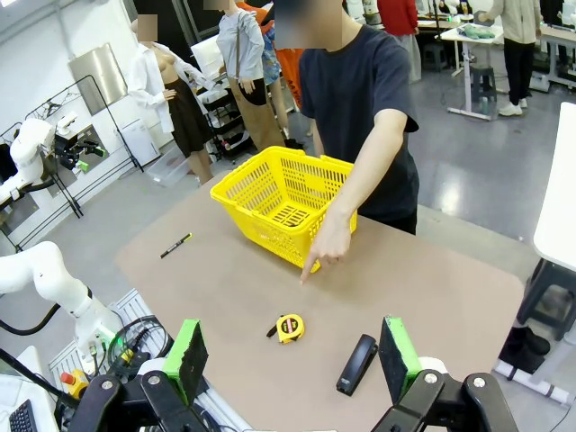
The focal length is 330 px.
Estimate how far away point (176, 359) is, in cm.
10.5
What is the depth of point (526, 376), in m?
1.06
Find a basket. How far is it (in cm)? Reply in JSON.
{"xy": [262, 217], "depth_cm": 72.1}
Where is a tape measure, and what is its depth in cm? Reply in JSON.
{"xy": [288, 328], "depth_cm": 68.3}
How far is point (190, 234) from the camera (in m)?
1.08
